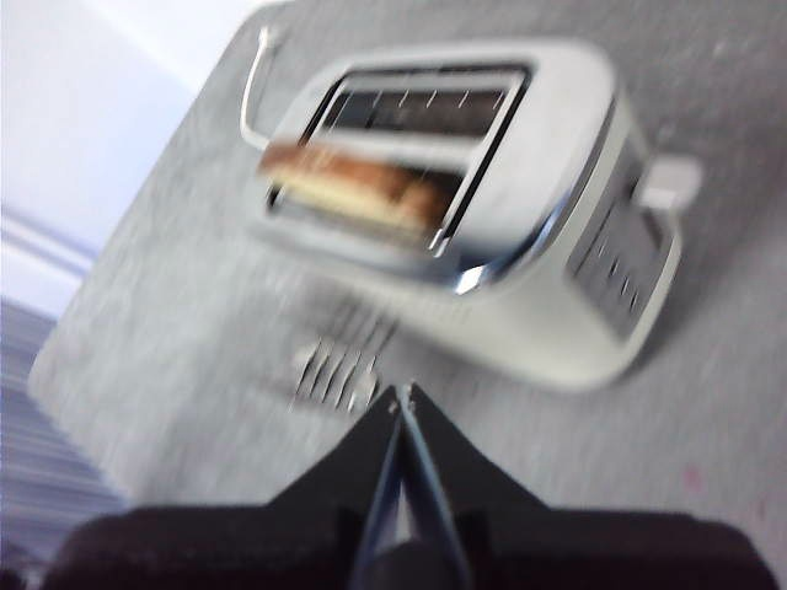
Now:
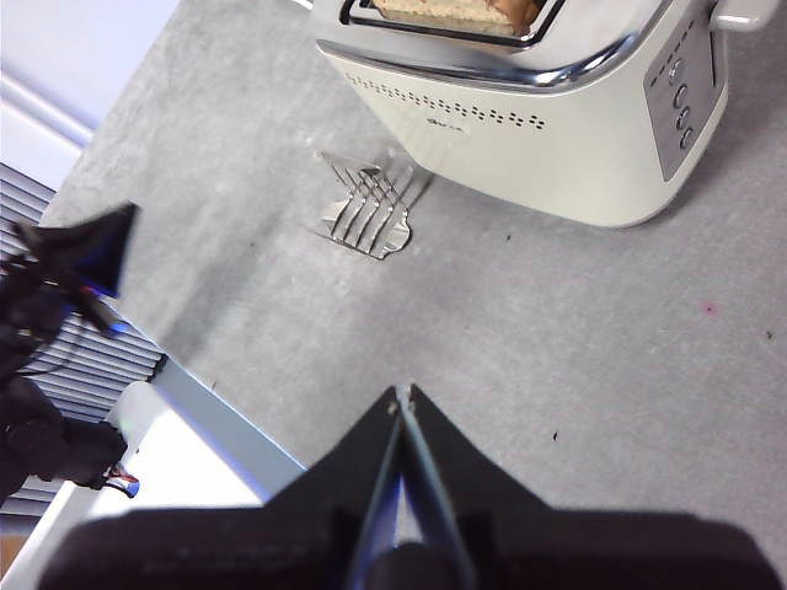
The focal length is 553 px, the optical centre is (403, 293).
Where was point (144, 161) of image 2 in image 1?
[126, 308]
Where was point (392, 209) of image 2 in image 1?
[359, 356]
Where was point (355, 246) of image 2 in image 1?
[324, 398]
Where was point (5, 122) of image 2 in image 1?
[6, 264]
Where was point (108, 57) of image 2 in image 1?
[106, 194]
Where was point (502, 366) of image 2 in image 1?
hidden
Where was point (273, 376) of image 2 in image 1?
hidden
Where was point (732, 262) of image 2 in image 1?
[709, 423]
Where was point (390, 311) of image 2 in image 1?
hidden
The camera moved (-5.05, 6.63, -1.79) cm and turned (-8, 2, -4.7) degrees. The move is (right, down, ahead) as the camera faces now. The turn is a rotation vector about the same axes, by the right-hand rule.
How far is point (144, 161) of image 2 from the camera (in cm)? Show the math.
In image 1: (126, 308)
Lens distortion: small
With the camera's turn undone = (126, 308) rotated by (8, -2, 4.7) degrees = (102, 206)
Disparity in y = 206 - 161 = 45 px
Pixels from centre = 206 - 293 = -87 px
Depth = (focal length * move down - pixels from centre * move ahead) / disparity = (553 * 6.63 - (-87) * (-1.79)) / 45 = (3666.39 - 155.73) / 45 = 3510.66 / 45 = 78.0 cm
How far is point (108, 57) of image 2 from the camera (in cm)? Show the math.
In image 1: (106, 194)
Lens distortion: small
With the camera's turn undone = (106, 194) rotated by (8, -2, 4.7) degrees = (81, 82)
Disparity in x = 81 - 108 = -27 px
Pixels from centre = 81 - 403 = -322 px
Depth = (focal length * move right - pixels from centre * move ahead) / disparity = (553 * (-5.05) - (-322) * (-1.79)) / (-27) = (-2792.65 - 576.38) / (-27) = -3369.03 / (-27) = 124.8 cm
